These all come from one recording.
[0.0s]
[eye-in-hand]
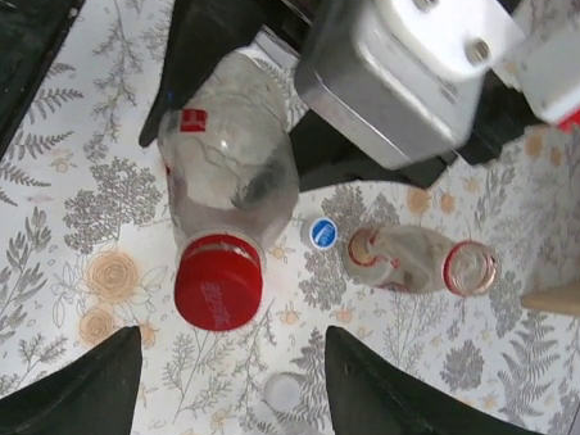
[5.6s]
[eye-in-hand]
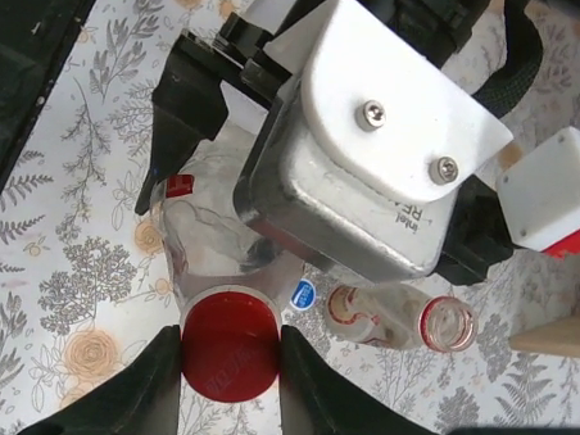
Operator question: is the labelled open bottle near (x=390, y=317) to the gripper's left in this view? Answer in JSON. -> {"answer": false}
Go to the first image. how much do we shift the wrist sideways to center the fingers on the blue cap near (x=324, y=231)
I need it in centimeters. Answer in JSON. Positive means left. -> {"left_cm": -7.8}
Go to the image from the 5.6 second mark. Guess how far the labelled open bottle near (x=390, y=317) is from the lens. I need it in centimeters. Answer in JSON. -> {"answer_cm": 39.7}
